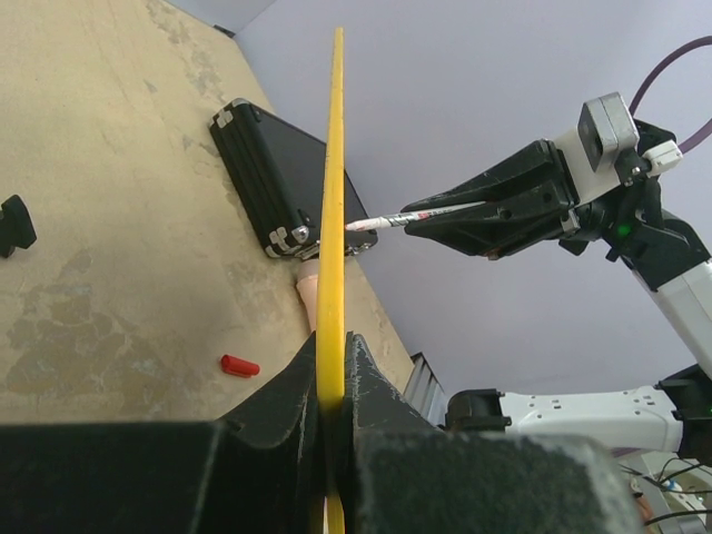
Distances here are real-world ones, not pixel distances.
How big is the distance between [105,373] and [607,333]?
766 millimetres

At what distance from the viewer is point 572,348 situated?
78.0 centimetres

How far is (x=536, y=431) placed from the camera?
1.670 ft

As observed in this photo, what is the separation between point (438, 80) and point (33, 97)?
61.1 cm

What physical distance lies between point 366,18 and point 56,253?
2.274 ft

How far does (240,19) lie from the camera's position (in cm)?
82.1

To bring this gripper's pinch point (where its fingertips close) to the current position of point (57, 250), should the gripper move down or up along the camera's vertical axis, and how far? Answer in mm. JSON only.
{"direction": "up", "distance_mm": 38}

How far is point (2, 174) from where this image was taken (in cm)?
29.3

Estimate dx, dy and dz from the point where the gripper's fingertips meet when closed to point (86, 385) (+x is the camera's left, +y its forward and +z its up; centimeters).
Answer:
(17.0, 12.7, -4.9)

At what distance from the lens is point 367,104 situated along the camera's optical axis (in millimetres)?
807

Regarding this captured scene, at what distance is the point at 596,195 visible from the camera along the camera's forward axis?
0.332m

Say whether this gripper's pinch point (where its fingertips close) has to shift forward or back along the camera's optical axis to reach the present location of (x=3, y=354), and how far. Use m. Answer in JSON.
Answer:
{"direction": "forward", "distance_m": 0.095}

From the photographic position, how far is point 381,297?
2.834 ft

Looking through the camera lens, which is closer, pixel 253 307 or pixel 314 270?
pixel 253 307

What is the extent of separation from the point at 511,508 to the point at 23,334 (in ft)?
1.028

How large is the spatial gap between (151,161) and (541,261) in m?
0.634

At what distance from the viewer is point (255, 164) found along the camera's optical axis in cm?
54.1

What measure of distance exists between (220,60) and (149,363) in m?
0.576

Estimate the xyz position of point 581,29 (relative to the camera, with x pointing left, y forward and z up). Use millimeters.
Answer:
(-351, 690, 388)

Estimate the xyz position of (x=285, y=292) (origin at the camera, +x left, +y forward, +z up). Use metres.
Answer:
(0.097, 0.543, -0.027)

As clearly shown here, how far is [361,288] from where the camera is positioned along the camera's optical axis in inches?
30.81

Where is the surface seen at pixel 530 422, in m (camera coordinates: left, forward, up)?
(-0.199, 0.513, -0.180)

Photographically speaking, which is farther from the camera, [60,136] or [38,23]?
[38,23]

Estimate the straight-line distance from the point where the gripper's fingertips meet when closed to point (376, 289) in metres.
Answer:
0.716

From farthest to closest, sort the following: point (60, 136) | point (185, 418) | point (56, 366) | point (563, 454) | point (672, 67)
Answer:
point (672, 67) → point (60, 136) → point (185, 418) → point (56, 366) → point (563, 454)

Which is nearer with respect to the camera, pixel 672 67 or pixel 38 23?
pixel 38 23

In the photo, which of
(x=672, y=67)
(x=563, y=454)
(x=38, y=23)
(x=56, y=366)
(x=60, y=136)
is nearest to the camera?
(x=563, y=454)
